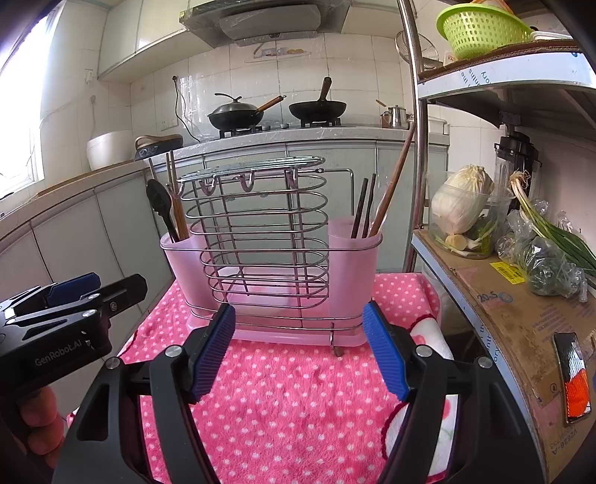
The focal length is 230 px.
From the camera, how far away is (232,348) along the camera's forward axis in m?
0.302

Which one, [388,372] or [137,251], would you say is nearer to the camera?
[388,372]

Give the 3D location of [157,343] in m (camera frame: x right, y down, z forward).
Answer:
(-0.234, 0.161, 0.299)

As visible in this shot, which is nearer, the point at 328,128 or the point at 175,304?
the point at 175,304

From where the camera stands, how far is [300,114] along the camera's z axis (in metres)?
1.064

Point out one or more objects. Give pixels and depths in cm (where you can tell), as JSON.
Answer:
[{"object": "phone", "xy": [575, 376]}, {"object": "green basket", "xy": [480, 26]}, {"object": "cabbage", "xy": [462, 201], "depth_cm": 37.4}, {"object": "long wooden utensil", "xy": [394, 178], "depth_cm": 19.0}]

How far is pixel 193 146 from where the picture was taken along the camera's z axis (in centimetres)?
91.3

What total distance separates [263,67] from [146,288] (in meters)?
1.618

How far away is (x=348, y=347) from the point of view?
0.956 ft

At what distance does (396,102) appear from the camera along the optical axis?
123.9 centimetres

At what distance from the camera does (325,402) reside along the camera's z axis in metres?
0.217

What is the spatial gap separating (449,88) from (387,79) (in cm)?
125.7

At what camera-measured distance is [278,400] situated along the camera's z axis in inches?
8.82

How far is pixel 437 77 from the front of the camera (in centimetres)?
30.8

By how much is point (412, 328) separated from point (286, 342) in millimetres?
185

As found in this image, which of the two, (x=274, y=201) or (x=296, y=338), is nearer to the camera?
(x=296, y=338)

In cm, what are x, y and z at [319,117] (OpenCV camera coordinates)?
(10.4, -66.8, 105.8)

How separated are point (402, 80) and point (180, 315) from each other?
5.773 feet
